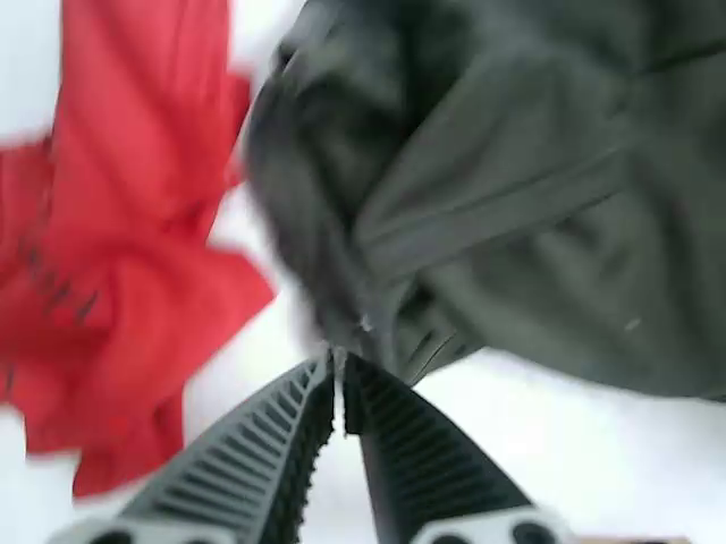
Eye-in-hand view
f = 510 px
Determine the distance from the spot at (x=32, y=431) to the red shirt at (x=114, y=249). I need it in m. 0.113 meters
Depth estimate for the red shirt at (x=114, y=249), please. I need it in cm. 21.5 centimeters
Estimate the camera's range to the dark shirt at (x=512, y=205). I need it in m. 0.209 meters
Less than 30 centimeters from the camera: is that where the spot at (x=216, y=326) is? Yes
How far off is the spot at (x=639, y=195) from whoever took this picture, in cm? 21.1 centimeters
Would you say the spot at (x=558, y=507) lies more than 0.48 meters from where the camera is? No
